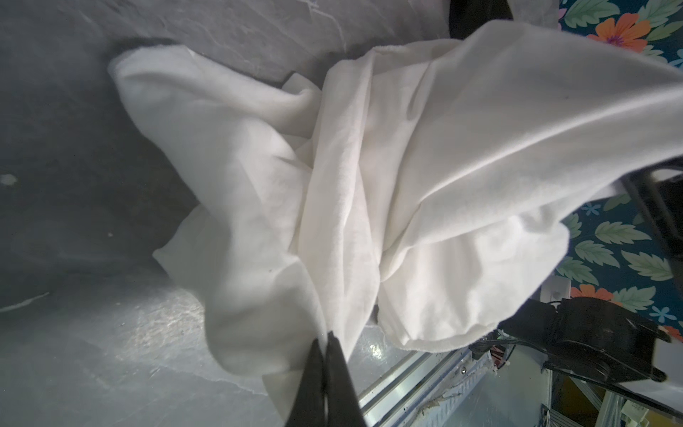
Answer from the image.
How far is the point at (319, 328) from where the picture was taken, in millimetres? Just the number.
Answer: 88
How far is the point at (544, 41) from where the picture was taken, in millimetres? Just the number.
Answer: 114
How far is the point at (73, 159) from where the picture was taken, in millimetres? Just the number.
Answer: 113
